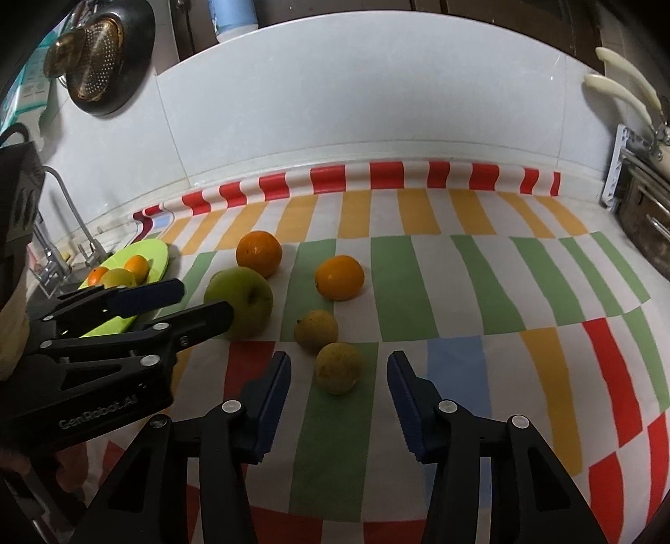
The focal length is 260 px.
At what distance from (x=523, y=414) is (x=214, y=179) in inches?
17.61

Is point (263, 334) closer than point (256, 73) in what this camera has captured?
Yes

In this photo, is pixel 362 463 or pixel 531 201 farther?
pixel 531 201

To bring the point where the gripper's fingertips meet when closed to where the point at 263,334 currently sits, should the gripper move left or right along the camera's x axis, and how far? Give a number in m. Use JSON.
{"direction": "left", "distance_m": 0.056}

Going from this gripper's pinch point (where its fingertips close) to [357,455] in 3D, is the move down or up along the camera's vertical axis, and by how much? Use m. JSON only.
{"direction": "down", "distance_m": 0.051}

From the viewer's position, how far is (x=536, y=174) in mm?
263

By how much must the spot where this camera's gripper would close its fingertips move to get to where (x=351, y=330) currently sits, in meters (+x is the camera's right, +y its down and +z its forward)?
(0.007, -0.008, 0.044)

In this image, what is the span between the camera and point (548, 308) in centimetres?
15.6

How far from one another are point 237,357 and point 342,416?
85 millimetres

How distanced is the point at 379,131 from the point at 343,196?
101 mm

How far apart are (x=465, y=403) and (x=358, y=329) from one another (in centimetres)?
8.5

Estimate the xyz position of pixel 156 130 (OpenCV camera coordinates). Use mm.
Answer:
(-282, -244, 269)

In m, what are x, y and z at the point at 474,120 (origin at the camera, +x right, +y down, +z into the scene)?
(0.178, -0.220, 0.252)

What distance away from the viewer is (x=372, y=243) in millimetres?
238

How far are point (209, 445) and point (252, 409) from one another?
2.1cm

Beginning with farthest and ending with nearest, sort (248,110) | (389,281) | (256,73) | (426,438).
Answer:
(248,110) > (256,73) > (389,281) > (426,438)

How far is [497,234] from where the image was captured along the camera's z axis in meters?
0.23

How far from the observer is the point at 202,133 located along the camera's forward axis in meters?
0.28

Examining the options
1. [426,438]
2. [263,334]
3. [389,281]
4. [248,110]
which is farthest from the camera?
[248,110]

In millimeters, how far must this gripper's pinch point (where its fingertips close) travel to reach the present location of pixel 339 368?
5

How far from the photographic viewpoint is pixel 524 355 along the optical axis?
0.14 m

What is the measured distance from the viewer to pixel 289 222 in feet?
0.94

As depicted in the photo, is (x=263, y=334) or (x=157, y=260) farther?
(x=157, y=260)

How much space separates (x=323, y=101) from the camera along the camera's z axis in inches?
10.20

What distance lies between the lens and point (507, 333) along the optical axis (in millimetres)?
150

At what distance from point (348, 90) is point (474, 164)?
18.5cm

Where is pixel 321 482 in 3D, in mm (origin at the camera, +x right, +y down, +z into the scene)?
(-9, 100, 105)
